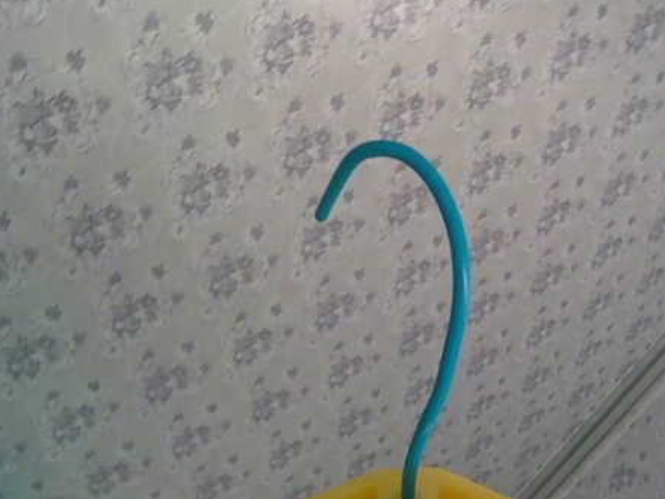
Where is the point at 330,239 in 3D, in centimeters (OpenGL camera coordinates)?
(-0.1, 0.8, -55.1)

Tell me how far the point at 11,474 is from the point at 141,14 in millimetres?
429

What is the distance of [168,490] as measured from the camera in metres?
0.648

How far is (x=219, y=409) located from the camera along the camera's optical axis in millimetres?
612

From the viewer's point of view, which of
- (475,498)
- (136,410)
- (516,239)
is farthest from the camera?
(516,239)

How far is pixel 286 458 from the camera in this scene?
686 millimetres

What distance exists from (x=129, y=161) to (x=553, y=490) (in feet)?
2.665

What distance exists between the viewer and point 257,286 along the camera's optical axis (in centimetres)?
55.2

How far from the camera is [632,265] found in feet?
2.374

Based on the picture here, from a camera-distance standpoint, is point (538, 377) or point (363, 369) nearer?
point (363, 369)

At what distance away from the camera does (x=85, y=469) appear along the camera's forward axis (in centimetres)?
59.4

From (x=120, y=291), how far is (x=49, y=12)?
214 mm

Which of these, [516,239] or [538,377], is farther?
[538,377]

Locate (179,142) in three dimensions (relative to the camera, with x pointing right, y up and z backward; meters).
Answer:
(-0.113, 0.079, -0.463)

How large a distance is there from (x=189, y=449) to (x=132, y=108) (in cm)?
36.1

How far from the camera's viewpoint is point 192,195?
488 mm

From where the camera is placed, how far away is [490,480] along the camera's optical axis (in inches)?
34.36

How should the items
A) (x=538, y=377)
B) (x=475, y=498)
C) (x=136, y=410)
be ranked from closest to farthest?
(x=475, y=498)
(x=136, y=410)
(x=538, y=377)

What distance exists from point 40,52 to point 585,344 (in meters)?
0.696

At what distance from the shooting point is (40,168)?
44.1 centimetres

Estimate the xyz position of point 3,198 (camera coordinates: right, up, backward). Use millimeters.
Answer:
(-230, 35, -444)

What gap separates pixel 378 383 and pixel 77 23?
17.91 inches

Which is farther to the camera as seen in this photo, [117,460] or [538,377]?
[538,377]
